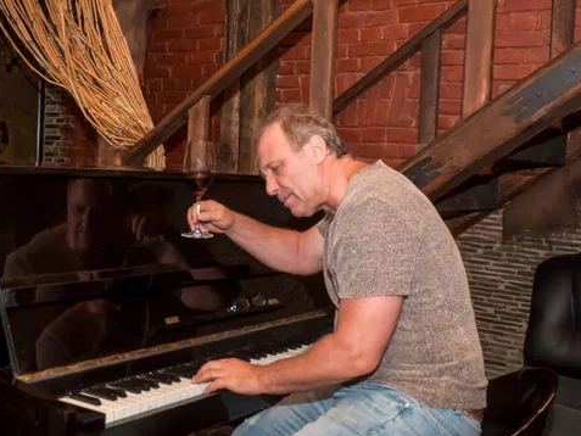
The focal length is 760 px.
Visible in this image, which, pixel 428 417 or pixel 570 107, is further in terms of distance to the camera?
pixel 570 107

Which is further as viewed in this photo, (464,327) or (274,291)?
(274,291)

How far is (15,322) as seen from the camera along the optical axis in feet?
5.60

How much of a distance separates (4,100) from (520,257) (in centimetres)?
349

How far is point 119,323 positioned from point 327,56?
1.48 metres

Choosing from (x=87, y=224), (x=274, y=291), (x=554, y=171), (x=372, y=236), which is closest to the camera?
(x=372, y=236)

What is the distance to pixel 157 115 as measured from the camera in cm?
485

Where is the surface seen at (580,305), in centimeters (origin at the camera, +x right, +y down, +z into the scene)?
(117, 35, 310)

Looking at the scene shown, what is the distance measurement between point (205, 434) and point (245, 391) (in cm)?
65

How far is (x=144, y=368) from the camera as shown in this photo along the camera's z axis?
190 cm

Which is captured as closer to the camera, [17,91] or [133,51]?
[133,51]

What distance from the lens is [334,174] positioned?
6.11 ft

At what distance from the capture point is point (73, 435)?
1512 millimetres

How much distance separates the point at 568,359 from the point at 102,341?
6.61 ft

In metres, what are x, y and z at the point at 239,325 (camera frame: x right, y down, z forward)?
(-0.15, 0.31, 2.22)

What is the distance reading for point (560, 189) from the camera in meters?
3.46

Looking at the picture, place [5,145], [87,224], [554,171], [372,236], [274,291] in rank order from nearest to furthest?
[372,236] < [87,224] < [274,291] < [554,171] < [5,145]

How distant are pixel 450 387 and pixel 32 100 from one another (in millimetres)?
4319

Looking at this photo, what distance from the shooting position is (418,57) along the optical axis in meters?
3.82

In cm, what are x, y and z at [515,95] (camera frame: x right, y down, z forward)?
(75, -41, 255)

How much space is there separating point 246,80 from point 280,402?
2.55 m

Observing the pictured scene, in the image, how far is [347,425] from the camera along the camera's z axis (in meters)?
1.71

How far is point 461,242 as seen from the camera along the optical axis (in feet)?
12.2
